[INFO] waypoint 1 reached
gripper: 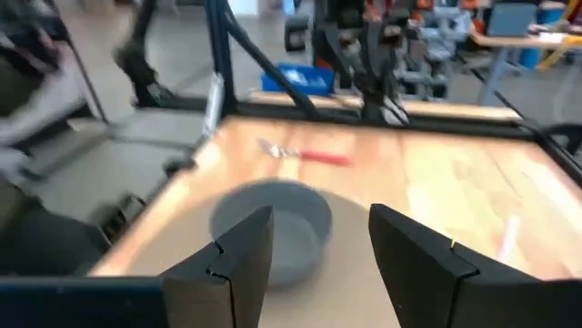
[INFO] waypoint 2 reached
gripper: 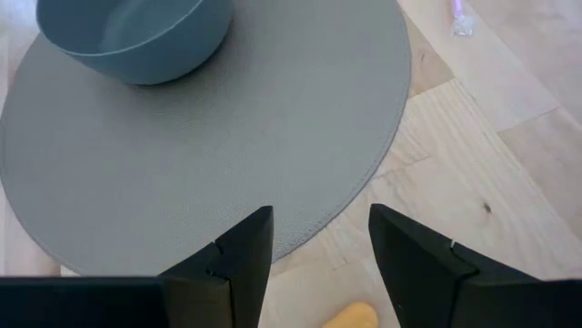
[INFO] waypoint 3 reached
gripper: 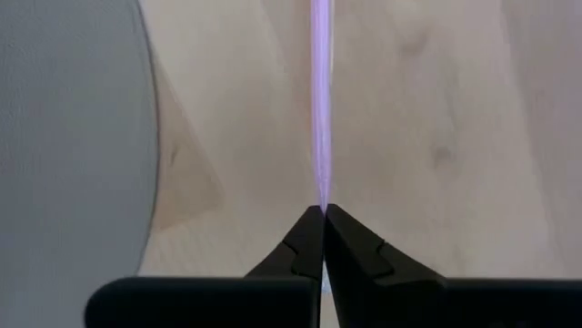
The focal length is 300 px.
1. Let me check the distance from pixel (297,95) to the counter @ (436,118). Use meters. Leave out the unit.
0.06
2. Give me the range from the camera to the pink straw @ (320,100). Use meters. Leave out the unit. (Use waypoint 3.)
0.13
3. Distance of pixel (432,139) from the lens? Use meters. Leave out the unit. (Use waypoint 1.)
0.68
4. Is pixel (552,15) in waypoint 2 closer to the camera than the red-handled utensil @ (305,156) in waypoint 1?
Yes.
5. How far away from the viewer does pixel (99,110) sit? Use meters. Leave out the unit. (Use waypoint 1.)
2.99
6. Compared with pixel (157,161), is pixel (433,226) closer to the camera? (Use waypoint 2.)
Yes.
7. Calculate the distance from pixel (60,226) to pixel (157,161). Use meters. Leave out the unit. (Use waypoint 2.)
0.09
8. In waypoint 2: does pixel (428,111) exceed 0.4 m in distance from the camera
No.
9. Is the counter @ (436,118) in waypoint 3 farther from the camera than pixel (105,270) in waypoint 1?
No.
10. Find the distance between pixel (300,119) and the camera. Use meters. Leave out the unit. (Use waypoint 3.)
0.13
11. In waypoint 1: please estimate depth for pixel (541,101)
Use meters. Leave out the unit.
3.09
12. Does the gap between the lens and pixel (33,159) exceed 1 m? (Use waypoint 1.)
Yes.
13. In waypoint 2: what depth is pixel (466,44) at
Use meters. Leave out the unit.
0.23
